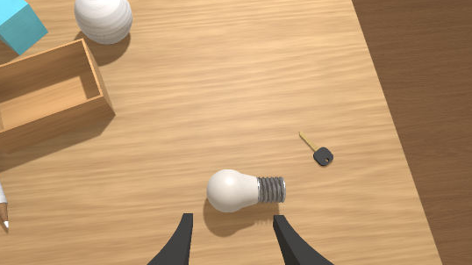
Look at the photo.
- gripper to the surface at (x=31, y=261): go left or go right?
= left
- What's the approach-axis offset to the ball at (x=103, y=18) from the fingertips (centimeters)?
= 19.1
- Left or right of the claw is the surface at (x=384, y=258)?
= right
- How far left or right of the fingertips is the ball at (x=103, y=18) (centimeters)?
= left: 12.9
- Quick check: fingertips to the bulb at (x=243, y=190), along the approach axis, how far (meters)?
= 0.098
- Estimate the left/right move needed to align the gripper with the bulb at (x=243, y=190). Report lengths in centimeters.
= right: 1.6
